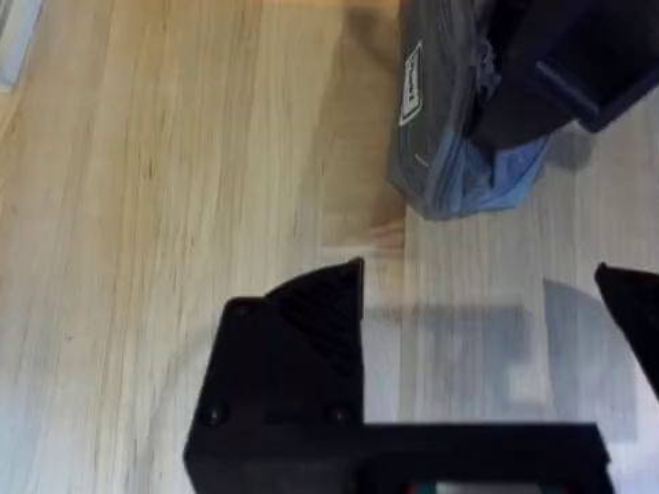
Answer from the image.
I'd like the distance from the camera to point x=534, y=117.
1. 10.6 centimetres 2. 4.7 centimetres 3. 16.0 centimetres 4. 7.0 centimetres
3
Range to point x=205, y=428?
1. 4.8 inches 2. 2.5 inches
1
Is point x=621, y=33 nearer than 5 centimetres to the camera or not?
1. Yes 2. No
2
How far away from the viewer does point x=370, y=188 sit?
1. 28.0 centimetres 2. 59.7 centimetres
1
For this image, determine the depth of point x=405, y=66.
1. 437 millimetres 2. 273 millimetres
2
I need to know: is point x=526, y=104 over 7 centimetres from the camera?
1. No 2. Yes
2
